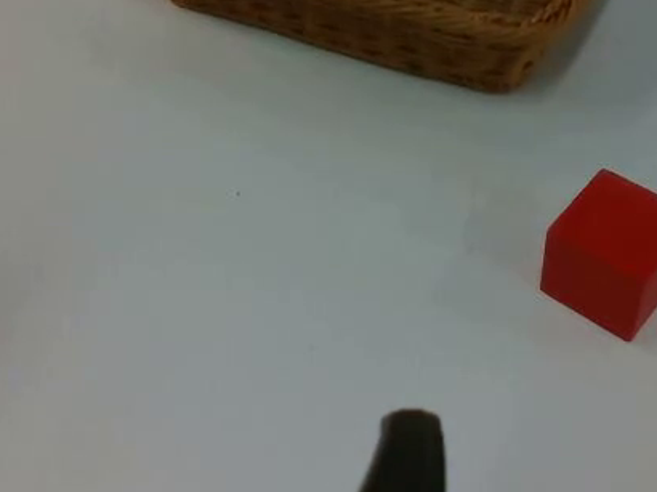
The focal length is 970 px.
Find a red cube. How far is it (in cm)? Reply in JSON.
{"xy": [619, 254], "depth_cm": 42.7}
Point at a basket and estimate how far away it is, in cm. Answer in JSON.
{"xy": [396, 28], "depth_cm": 53.6}
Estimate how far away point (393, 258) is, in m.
0.49
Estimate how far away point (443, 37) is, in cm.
52.3
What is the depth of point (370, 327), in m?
0.47
